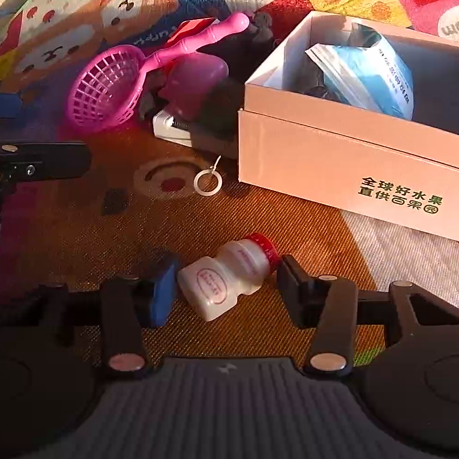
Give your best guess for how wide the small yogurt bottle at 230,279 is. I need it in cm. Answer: 2
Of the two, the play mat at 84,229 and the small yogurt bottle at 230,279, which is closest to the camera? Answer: small yogurt bottle
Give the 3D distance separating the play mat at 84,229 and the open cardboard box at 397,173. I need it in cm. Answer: 18
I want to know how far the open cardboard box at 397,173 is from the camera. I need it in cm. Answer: 17
